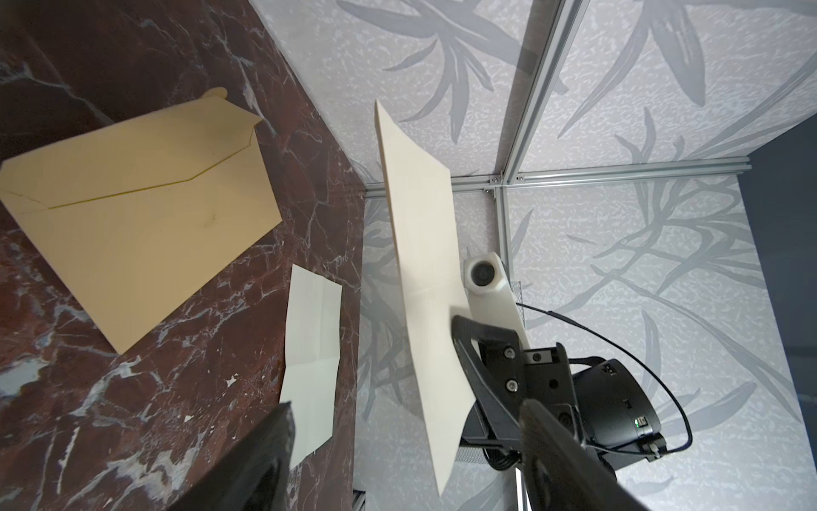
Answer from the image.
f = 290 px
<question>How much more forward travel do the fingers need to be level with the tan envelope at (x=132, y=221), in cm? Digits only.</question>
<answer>13.1</answer>
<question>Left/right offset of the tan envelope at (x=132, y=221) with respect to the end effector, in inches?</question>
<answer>7.7 to the left</answer>
